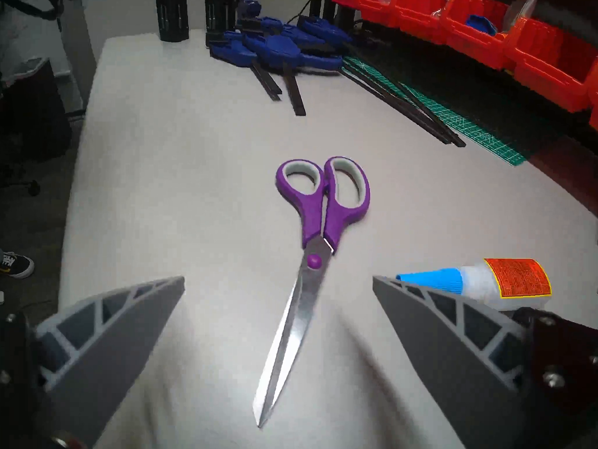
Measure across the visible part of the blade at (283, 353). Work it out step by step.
Real size ≈ 11.2 cm
Edges: (258, 426), (323, 238)
Apparent size = √((323 - 258)² + (426 - 238)²) = 199 px
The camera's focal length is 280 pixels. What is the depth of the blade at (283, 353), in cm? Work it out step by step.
Distance = focal length · real size / apparent size = 280 · 11.2 / 199 = 15.8 cm
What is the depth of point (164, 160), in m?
0.260
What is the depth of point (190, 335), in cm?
14.5
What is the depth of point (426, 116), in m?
0.364
